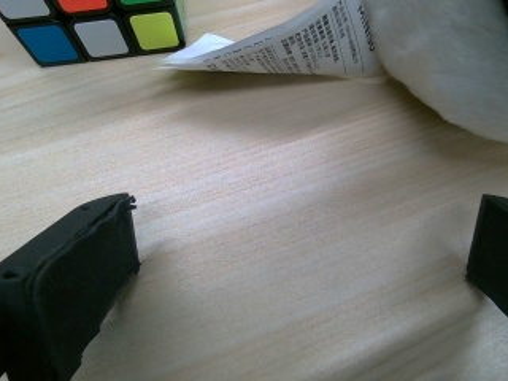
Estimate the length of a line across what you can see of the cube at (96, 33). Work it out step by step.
Real span ~ 5.7 cm
Edge pixels: (13, 33), (184, 33)
Apparent span = 184 - 13 = 171 px
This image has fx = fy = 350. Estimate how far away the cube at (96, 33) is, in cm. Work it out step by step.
Depth = focal length * real span / apparent span = 350 * 5.7 / 171 = 11.7 cm
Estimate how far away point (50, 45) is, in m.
0.12
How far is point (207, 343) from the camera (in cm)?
8.9
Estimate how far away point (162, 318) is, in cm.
9.1
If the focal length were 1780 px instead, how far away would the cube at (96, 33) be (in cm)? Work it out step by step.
Depth = focal length * real span / apparent span = 1780 * 5.7 / 171 = 59.3 cm
